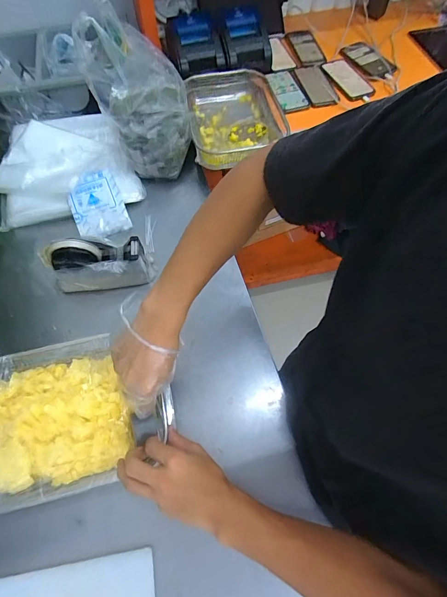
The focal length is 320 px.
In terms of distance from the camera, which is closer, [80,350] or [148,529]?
[148,529]

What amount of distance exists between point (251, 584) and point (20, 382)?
43.2cm

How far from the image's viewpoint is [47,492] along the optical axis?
0.424m

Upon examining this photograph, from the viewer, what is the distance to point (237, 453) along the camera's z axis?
1.627ft

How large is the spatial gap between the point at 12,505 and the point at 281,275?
1.206m

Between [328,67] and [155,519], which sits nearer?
[155,519]

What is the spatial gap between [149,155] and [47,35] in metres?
0.551

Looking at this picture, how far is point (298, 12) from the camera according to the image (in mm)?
1016

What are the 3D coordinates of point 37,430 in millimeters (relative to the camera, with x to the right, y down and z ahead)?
(-268, 190, 466)

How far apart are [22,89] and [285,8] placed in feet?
2.679

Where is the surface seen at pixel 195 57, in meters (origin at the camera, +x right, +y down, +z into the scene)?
(-0.076, -0.654, 0.877)

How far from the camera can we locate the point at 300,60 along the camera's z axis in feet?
3.053

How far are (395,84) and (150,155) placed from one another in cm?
68.1

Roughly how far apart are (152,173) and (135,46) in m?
0.235

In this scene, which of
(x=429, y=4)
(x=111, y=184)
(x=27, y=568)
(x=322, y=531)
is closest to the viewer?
(x=322, y=531)

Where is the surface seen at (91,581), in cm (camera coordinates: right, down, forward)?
(-17.0, 36.4, 41.7)

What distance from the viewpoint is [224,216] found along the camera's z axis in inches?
15.17

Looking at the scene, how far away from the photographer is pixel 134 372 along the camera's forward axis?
15.34 inches

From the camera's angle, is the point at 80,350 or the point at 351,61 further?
the point at 351,61

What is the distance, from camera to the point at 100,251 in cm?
56.8

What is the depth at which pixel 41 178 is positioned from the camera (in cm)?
68.9

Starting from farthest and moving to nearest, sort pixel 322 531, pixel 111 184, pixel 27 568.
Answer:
pixel 111 184 > pixel 27 568 > pixel 322 531

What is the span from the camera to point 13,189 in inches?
27.52
